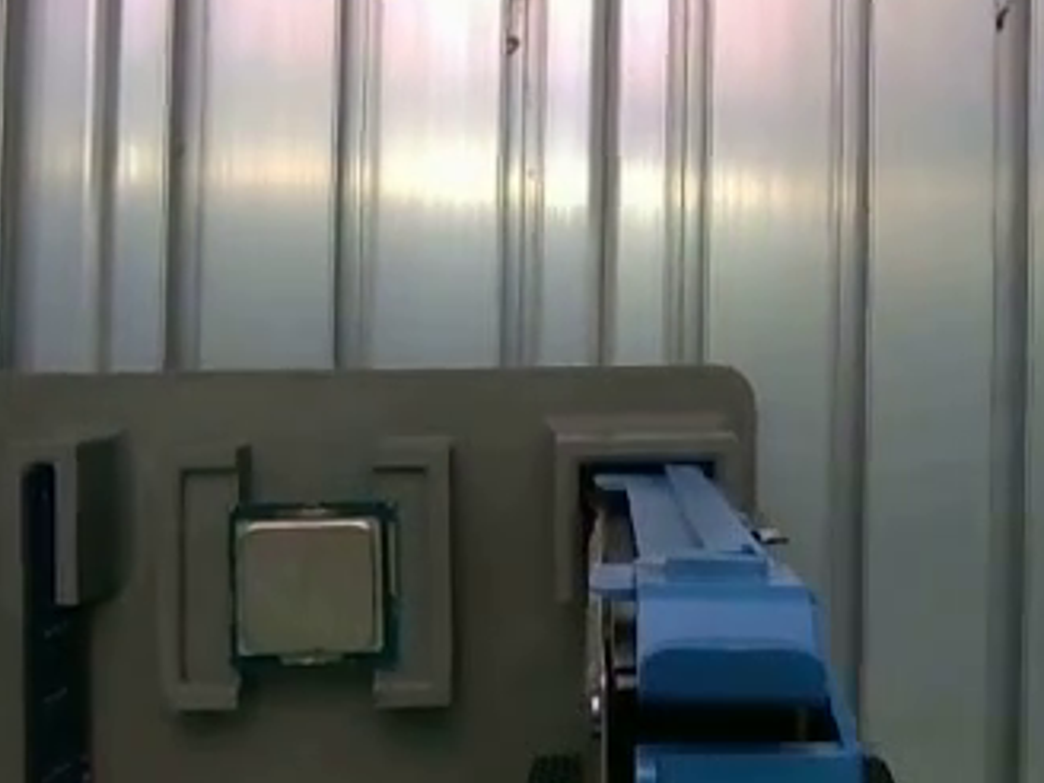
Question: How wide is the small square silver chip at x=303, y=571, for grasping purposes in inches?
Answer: 1.3 inches

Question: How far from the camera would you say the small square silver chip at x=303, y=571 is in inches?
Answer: 11.0 inches

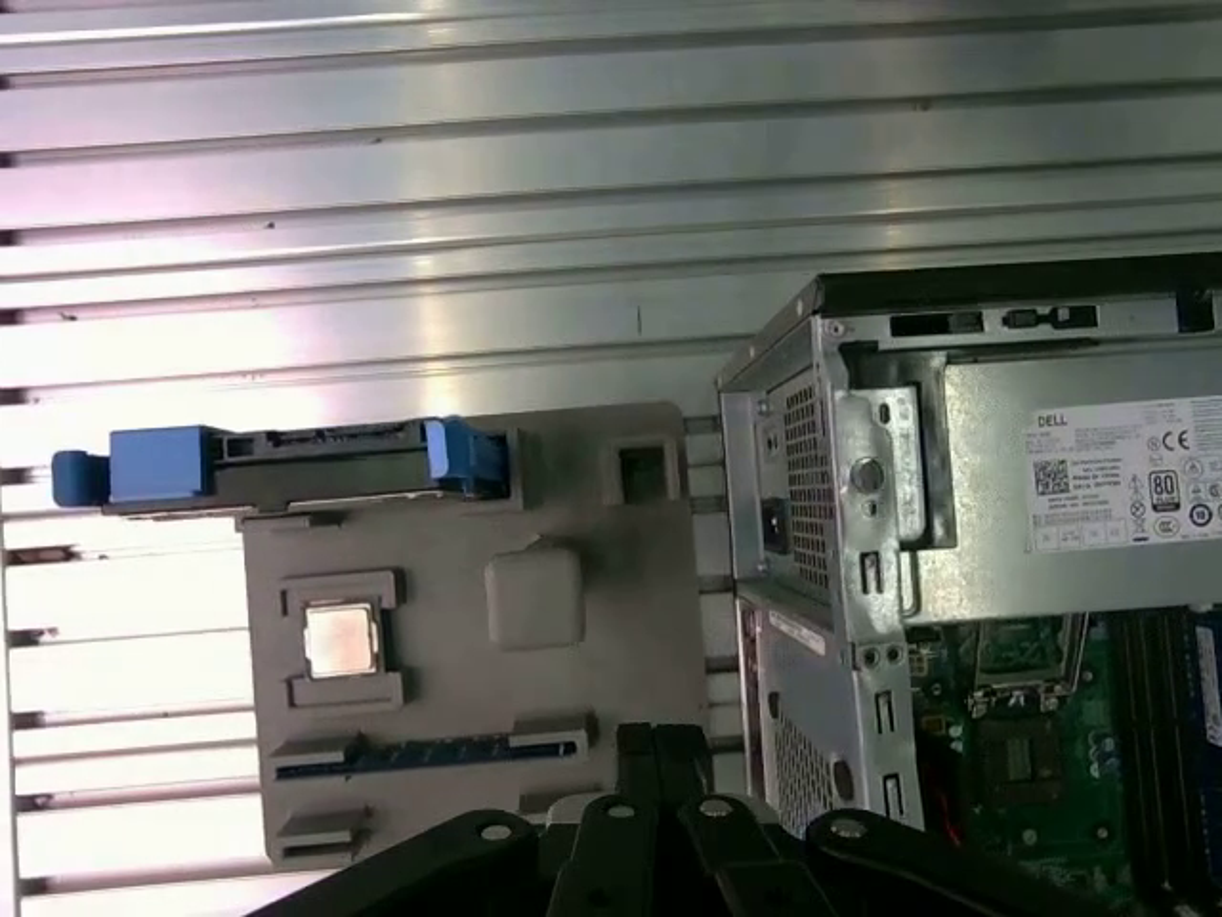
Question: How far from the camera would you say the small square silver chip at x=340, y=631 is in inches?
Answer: 13.9 inches

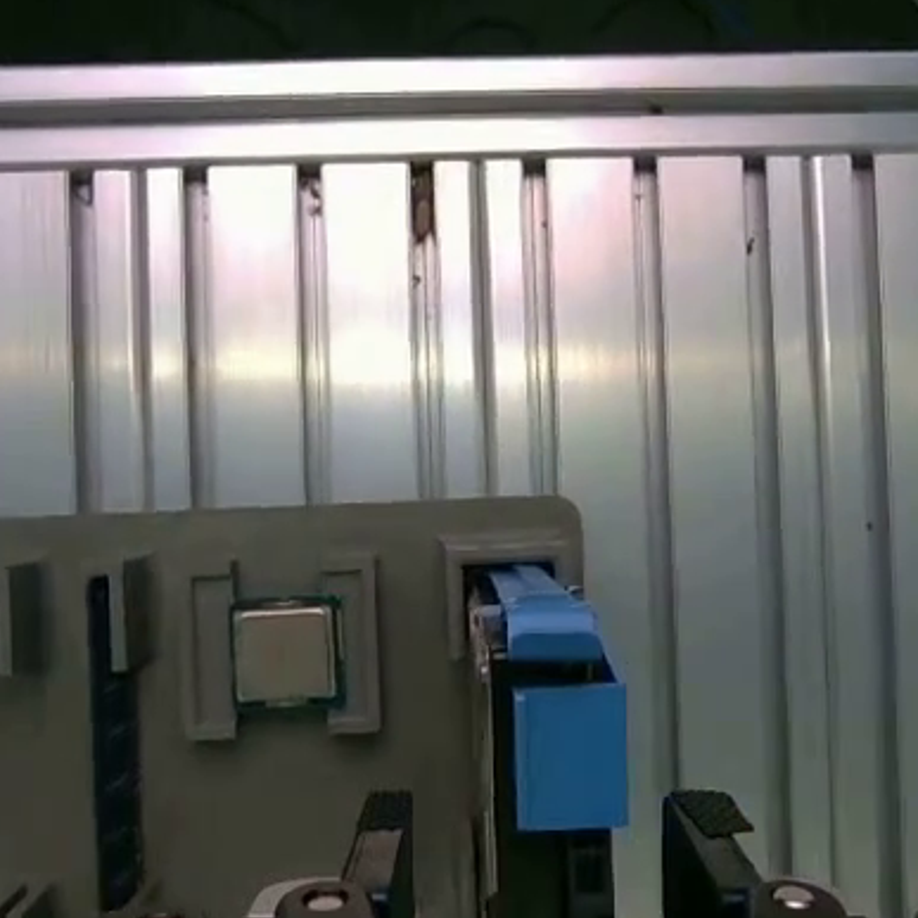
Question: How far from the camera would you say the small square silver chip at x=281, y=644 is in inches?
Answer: 12.1 inches

